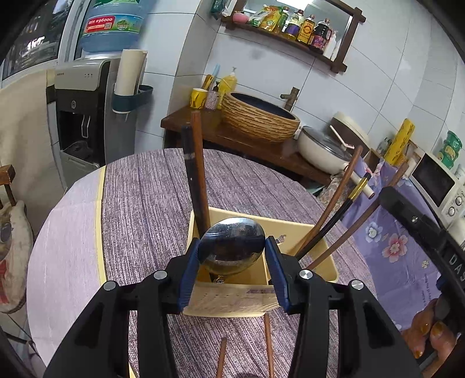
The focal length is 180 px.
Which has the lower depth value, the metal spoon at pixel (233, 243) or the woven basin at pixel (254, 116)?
The metal spoon is closer to the camera.
